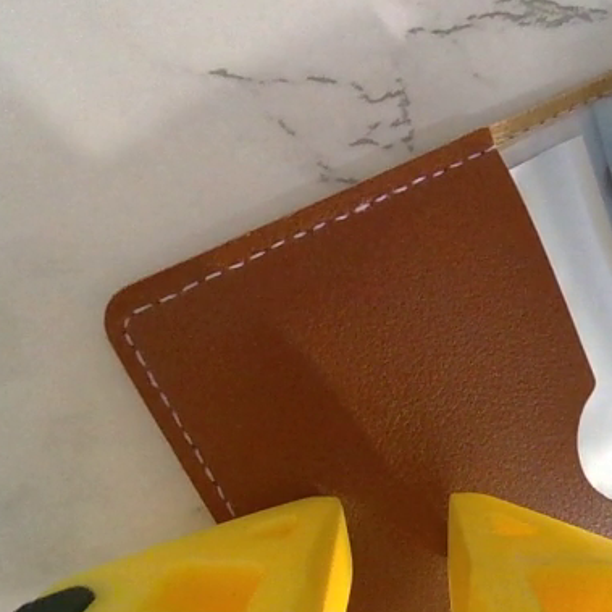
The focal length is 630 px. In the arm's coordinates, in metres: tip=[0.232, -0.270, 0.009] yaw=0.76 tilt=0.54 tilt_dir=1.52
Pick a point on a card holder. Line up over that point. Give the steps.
Card holder: at (372, 365)
Where the gripper would land: (390, 526)
Gap right in the image ≈ -0.003 m
Gap up in the image ≈ 0.025 m
Image right, in the arm's axes = (cos(yaw), sin(yaw)) = (cos(0.76), sin(0.76)) = (0.725, 0.689)
Image up, in the arm's axes = (-sin(yaw), cos(yaw)) = (-0.689, 0.725)
Move = gap right × image right + gap up × image up = -0.003 × (0.725, 0.689) + 0.025 × (-0.689, 0.725) = (-0.019, 0.016) m
Goal = tip + move = (0.232, -0.270) + (-0.019, 0.016) = (0.213, -0.254) m
Distance to move = √((-0.019)² + 0.016²) = 0.025 m
Already lined up (within 0.02 m)? 0.025 ≥ 0.02, so no
